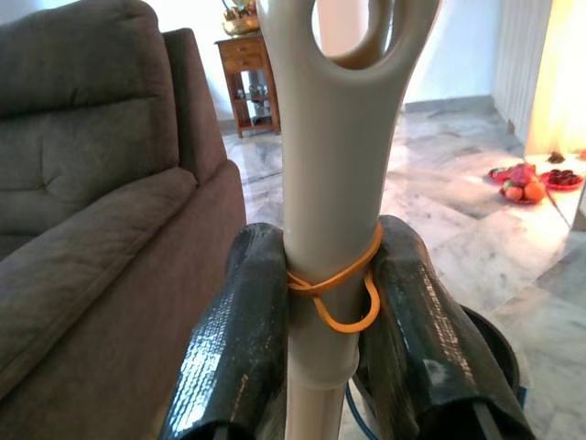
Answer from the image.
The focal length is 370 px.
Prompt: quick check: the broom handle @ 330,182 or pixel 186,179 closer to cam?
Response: broom handle @ 330,182

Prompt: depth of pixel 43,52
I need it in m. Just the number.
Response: 0.84

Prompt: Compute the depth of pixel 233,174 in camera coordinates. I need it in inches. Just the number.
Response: 44

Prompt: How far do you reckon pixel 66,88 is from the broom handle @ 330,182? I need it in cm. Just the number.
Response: 99

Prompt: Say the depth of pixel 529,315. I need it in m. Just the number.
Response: 1.01

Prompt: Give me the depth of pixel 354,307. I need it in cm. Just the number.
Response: 8

